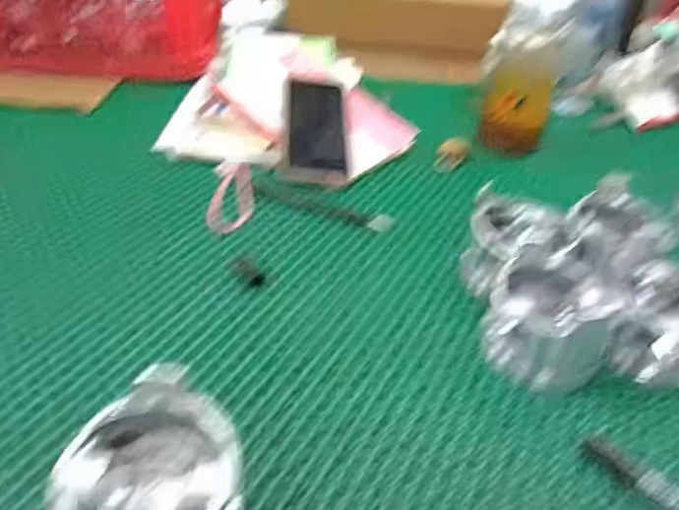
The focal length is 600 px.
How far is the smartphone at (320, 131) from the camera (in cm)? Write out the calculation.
Edges: (318, 80), (315, 183)
True size across the line of sight ~ 11.5 cm
Size in pixels = sqrt((318 - 315)**2 + (183 - 80)**2) = 103 px
Distance = focal length * true size / size in pixels = 600 * 11.5 / 103 = 67.0 cm
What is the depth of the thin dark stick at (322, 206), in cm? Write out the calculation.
Edges: (254, 187), (392, 227)
True size across the line of sight ~ 14.3 cm
Size in pixels = sqrt((392 - 254)**2 + (227 - 187)**2) = 144 px
Distance = focal length * true size / size in pixels = 600 * 14.3 / 144 = 59.6 cm
